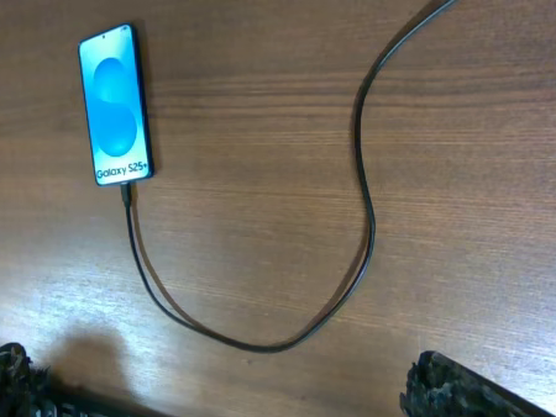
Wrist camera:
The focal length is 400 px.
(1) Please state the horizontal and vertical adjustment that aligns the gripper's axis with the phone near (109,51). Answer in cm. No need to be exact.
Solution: 12 cm to the left and 6 cm up
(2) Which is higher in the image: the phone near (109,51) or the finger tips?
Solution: the phone near (109,51)
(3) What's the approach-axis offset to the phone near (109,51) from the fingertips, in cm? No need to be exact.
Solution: 38 cm
